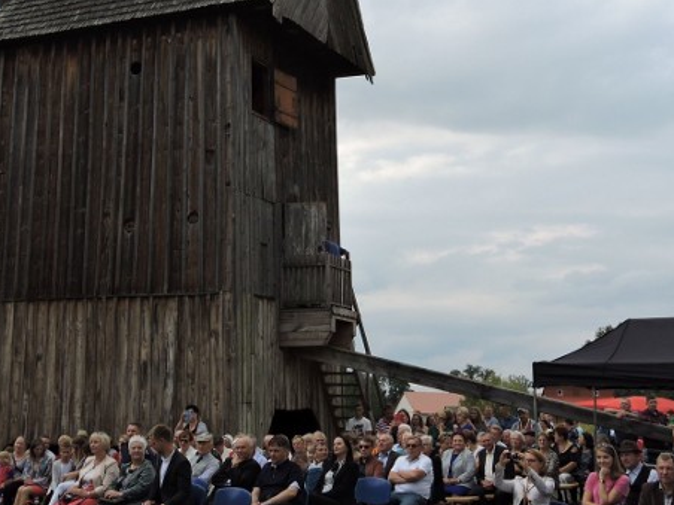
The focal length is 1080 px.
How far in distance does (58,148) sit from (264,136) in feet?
12.8

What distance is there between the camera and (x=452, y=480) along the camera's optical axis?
1514cm

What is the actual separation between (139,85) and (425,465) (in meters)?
9.16

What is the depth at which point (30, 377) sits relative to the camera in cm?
1948

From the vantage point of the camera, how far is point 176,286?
18.5 meters

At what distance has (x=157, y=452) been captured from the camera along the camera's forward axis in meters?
12.6

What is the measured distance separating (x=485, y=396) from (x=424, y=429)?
1.27 m

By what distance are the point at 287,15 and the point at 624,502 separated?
11.1m

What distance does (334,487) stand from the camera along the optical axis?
12612 mm

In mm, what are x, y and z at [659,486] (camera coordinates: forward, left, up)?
(10109, -2868, -2079)

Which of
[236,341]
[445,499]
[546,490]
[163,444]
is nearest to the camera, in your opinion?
[546,490]

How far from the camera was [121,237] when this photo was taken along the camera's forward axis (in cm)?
1912

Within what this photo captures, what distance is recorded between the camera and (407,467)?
1403 cm

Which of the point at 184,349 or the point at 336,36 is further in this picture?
the point at 336,36

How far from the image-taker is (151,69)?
19308mm

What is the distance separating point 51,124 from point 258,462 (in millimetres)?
9651

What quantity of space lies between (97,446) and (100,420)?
584 centimetres

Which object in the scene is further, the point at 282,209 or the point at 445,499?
the point at 282,209

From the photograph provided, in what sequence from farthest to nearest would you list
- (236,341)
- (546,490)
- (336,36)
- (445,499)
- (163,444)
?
(336,36), (236,341), (445,499), (163,444), (546,490)

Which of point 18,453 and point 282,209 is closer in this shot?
point 18,453

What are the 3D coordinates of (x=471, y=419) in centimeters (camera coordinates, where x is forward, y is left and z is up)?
(2172, -261, -325)

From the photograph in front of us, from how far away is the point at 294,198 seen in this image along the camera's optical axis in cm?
2101

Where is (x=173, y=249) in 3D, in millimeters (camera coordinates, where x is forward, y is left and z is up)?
(18666, 2838, 49)
